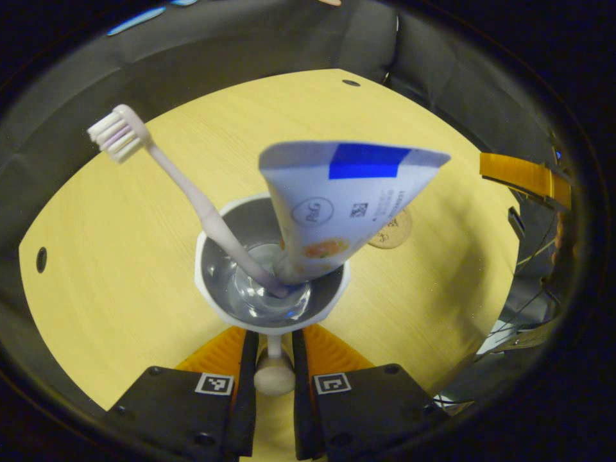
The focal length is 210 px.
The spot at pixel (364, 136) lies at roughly 13.8 inches from the camera.
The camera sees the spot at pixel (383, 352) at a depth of 8.7 inches.
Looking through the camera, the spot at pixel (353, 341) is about 8.7 inches away.
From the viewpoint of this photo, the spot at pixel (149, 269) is 8.0 inches away.
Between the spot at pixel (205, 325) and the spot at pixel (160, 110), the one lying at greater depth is the spot at pixel (160, 110).
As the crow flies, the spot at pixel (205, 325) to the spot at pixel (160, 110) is 19.6 inches.
